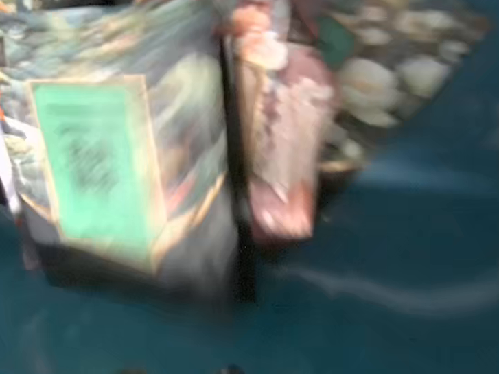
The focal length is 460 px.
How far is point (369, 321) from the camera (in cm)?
12.9
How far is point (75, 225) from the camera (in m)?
0.138
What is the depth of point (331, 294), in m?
0.139
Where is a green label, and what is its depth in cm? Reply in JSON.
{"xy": [95, 119], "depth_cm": 11.9}
